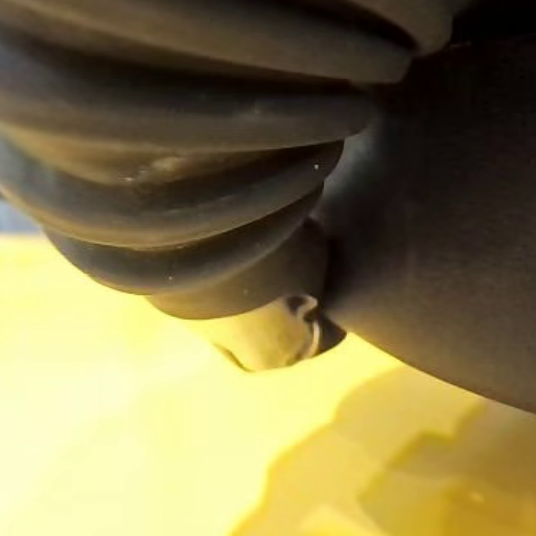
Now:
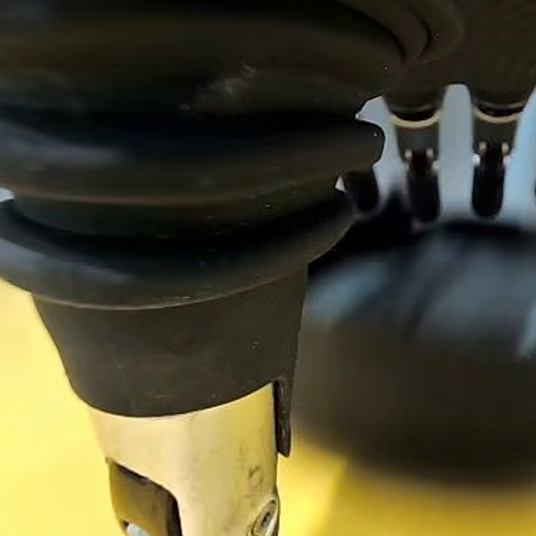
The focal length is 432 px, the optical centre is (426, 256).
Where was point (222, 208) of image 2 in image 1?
on the gripper
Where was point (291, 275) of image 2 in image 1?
on the gripper
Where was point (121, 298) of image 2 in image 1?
on the gripper
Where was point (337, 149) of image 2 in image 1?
on the gripper
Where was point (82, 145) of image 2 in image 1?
moved
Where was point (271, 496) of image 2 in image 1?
on the gripper
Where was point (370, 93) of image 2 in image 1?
on the gripper
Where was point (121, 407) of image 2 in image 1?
on the gripper
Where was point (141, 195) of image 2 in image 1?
on the gripper
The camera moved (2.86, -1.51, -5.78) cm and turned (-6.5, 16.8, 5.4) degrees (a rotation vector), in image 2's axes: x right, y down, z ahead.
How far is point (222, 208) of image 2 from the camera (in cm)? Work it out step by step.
Same point in image 1: it moves with the camera, so can't triangulate
Depth ≈ 5.5 cm
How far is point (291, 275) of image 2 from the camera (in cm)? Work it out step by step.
Same point in image 1: it moves with the camera, so can't triangulate
Depth ≈ 6.8 cm
